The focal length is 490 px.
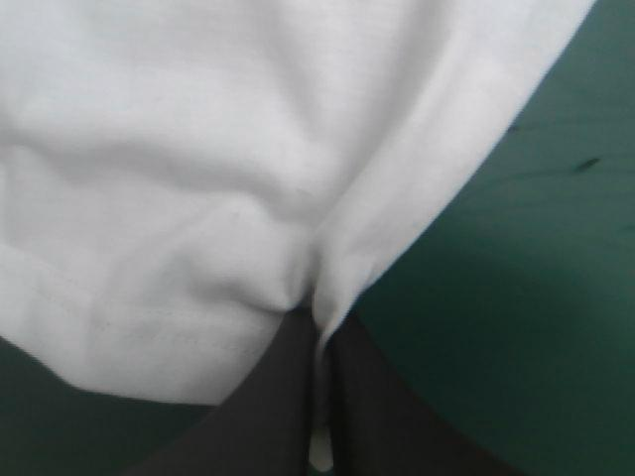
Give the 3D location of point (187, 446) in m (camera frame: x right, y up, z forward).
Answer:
(-0.017, -0.030, 0.065)

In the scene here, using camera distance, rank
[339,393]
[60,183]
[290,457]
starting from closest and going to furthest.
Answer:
[290,457]
[339,393]
[60,183]

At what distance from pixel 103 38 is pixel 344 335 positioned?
8.3 centimetres

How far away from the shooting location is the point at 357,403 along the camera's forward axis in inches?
3.10

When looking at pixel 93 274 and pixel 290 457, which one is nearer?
pixel 290 457

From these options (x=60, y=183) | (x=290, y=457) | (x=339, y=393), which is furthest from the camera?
(x=60, y=183)

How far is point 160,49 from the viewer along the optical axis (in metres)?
0.108

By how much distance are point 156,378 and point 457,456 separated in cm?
8.2

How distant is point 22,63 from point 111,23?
22 millimetres

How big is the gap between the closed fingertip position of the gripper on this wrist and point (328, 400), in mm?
15

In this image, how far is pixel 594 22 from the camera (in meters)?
0.093

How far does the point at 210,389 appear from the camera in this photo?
12.0cm

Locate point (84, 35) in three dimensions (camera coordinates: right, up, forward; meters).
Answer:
(-0.051, 0.039, 0.108)

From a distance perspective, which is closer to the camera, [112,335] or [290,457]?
[290,457]

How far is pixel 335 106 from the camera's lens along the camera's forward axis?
0.105m

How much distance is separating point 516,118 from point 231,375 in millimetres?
87

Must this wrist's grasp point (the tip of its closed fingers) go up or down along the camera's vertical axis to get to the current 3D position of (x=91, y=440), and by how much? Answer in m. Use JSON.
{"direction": "down", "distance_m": 0.028}

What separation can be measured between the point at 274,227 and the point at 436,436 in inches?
2.29

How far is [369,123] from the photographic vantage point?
0.343 ft

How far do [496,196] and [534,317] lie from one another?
0.029 metres

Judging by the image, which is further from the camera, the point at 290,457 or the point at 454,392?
the point at 454,392

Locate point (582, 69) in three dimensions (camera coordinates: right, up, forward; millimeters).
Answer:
(51, 28, 95)

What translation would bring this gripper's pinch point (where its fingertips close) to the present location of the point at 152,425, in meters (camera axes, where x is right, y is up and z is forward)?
(-0.044, -0.023, 0.006)

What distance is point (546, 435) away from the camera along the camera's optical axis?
4.58 inches

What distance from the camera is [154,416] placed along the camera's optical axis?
0.418 ft

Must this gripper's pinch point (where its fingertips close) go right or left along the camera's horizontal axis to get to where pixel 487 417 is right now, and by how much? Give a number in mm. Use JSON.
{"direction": "right", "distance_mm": 39}

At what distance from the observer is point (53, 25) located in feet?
0.353
